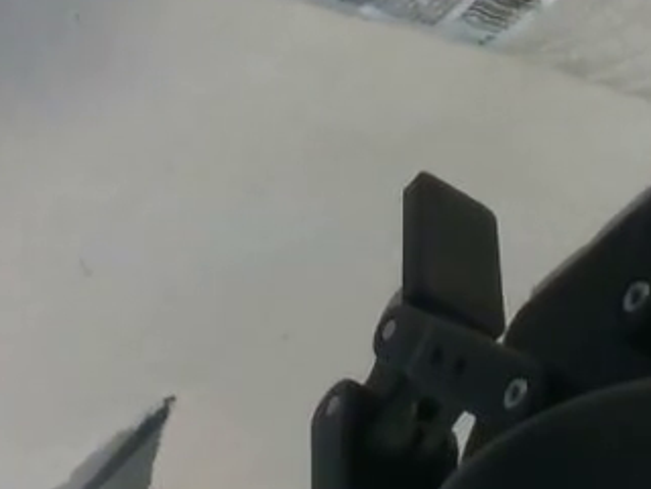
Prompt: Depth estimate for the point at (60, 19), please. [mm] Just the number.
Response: 310

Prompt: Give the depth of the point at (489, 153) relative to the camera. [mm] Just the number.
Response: 420

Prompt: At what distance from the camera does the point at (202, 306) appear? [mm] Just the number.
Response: 445

